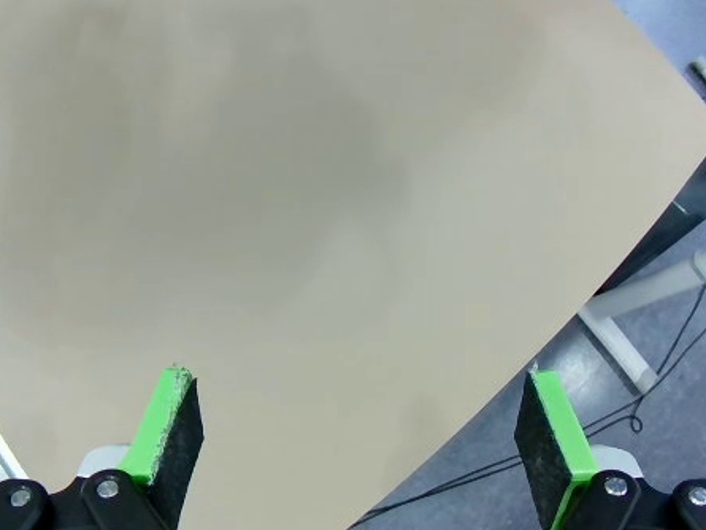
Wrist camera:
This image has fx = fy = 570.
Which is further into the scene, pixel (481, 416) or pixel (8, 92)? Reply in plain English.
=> The more distant is pixel (481, 416).
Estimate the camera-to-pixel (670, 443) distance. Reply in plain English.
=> About 129.0 cm from the camera.
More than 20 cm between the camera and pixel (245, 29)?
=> yes
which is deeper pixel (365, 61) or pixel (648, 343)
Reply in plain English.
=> Pixel (648, 343) sits farther back.
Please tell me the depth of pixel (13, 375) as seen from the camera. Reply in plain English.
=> Around 31.5 cm.
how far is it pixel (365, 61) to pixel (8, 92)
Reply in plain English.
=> I'd say 27.1 cm.
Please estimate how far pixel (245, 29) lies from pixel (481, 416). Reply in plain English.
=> Around 106.7 cm, point to point.
